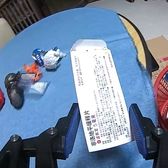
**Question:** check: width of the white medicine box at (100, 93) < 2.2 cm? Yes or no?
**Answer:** No.

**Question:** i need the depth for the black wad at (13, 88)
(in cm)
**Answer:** 28.1 cm.

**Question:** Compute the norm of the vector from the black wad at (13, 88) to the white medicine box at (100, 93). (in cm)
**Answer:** 28.7 cm.

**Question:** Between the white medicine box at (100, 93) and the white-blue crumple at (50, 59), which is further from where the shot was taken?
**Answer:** The white-blue crumple.

